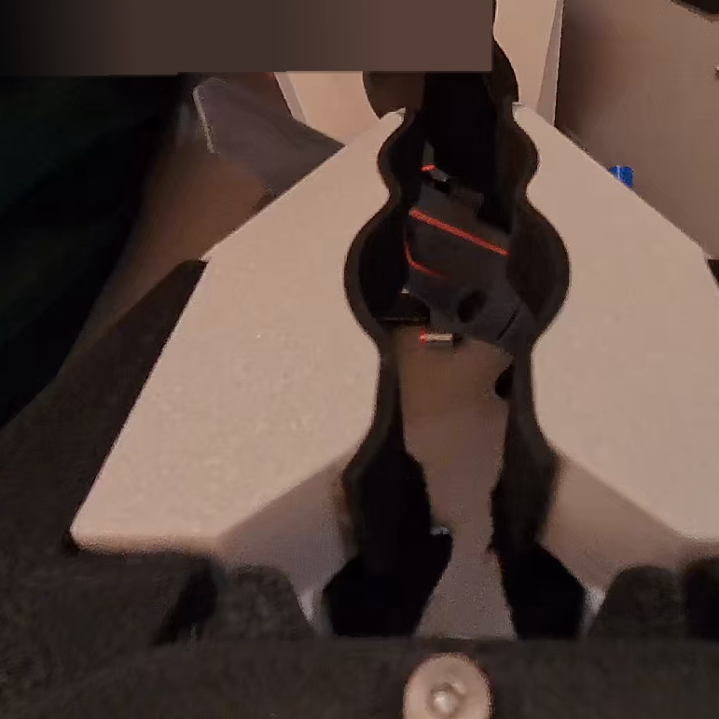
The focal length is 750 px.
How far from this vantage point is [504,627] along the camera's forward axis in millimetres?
196

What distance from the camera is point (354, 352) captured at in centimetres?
8.3

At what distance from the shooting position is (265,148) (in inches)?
6.07

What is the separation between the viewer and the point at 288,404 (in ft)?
0.260

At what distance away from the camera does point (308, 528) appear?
74 millimetres

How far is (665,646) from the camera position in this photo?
56mm
